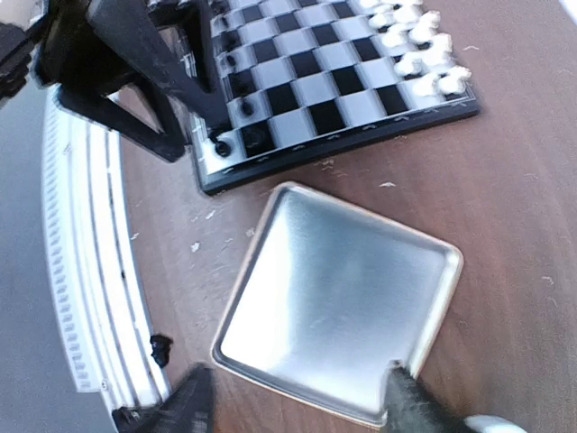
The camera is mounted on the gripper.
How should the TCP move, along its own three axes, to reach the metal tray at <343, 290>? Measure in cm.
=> Right by 4.0 cm; down by 7.0 cm; forward by 13.7 cm.
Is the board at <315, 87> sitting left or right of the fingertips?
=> Right.
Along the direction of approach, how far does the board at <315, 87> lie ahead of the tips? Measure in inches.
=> 8.9 in.
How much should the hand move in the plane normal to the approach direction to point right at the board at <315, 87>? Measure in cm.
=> Right by 1.8 cm; up by 8.7 cm.
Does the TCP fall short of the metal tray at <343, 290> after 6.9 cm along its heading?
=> Yep.
